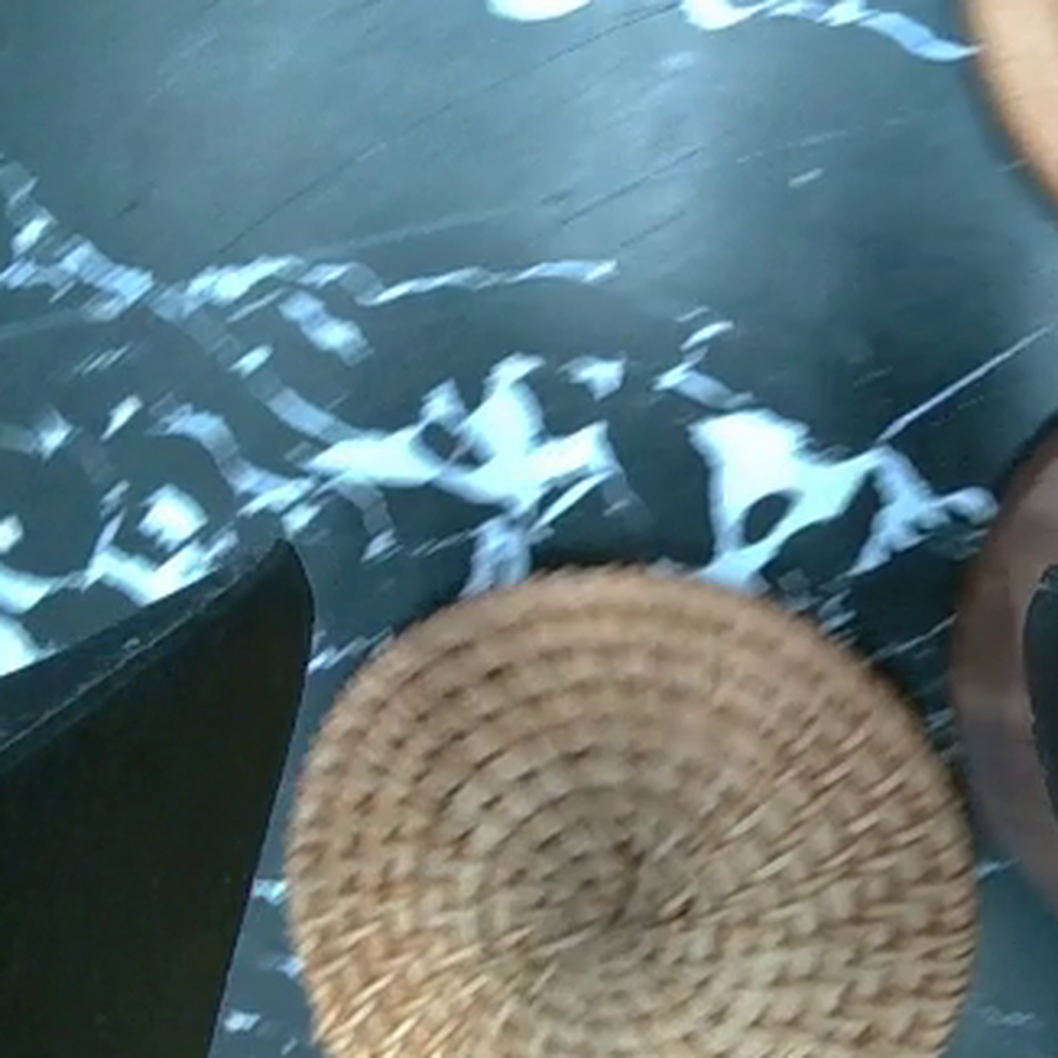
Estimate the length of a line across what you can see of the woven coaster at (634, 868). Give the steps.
Actual size ≈ 9.6 cm
Opposite edges: (290, 885), (975, 885)
Size in pixels = 975 − 290 = 685 px
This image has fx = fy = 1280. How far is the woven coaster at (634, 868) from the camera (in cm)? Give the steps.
Distance = focal length × actual size ÷ size in pixels = 1280 × 9.6 ÷ 685 = 17.9 cm
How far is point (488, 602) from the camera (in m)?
0.171
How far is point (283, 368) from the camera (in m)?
0.171
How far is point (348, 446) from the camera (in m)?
0.172
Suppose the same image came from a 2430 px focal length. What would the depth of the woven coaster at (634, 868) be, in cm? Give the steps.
Distance = focal length × actual size ÷ size in pixels = 2430 × 9.6 ÷ 685 = 34.1 cm
